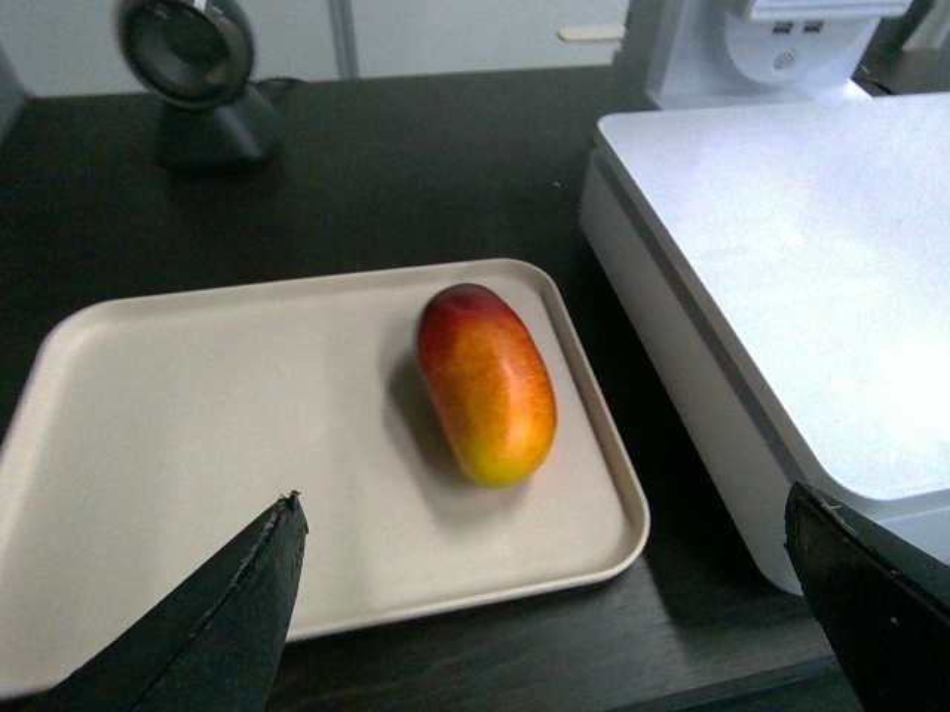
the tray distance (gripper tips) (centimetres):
28.2
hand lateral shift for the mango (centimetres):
left by 1.0
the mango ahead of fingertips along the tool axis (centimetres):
15.6
